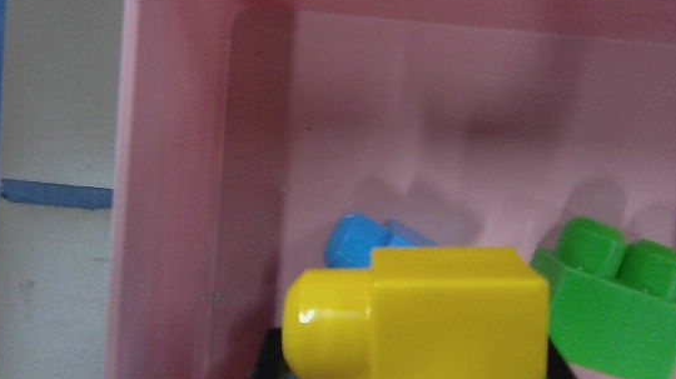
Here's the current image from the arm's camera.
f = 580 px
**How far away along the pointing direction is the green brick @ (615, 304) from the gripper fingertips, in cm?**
Roughly 7.2 cm

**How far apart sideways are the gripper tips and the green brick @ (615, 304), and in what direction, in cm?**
8.8 cm right

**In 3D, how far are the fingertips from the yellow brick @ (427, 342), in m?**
Roughly 0.030 m

